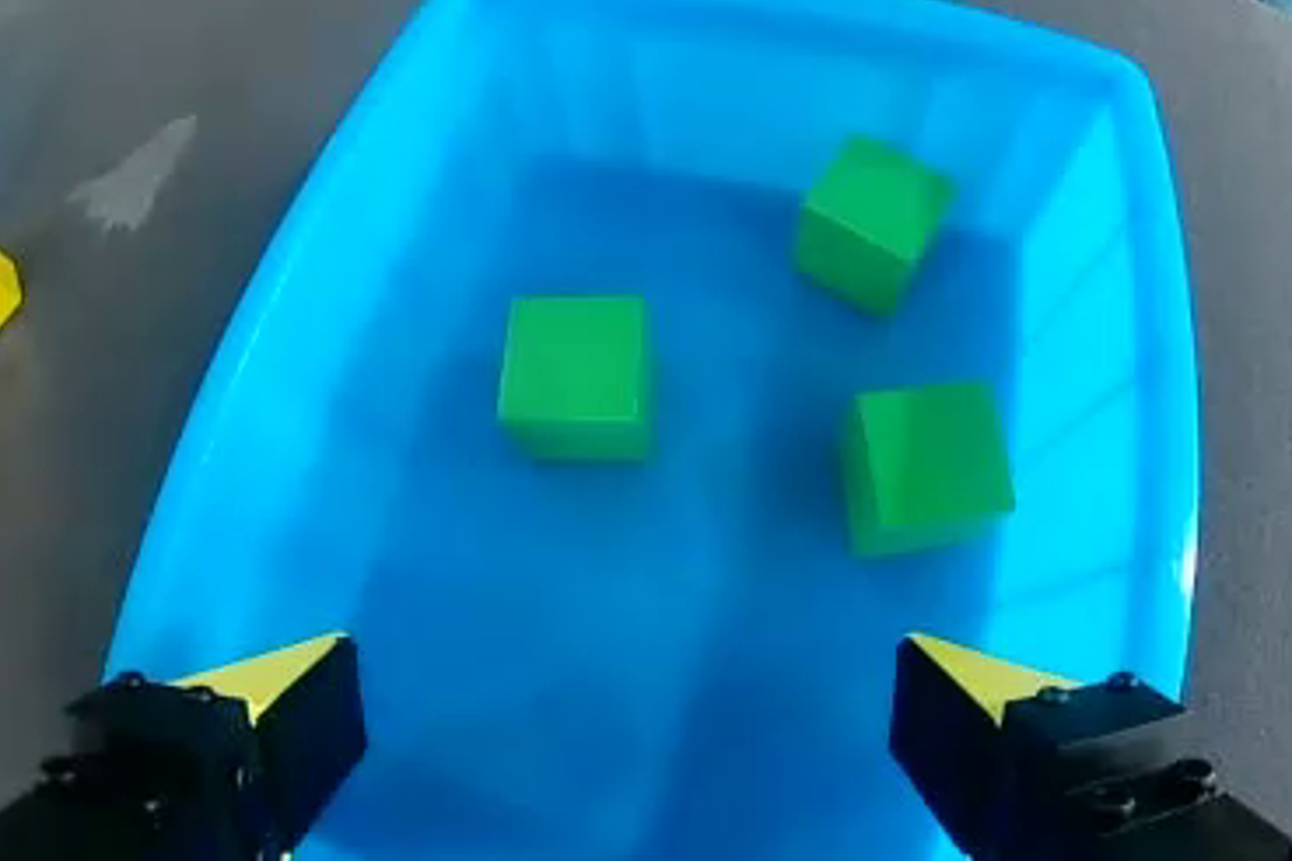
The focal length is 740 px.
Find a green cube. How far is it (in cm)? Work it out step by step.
Position in the image: (579, 362)
Endpoints: (502, 379), (649, 379)
Size in pixels = 649 − 502 = 147 px
Physical size ≈ 3.1 cm
Depth = focal length × physical size ÷ size in pixels = 740 × 3.1 ÷ 147 = 15.6 cm
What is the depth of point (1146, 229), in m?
0.118
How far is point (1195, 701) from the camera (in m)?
0.143
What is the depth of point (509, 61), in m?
0.180
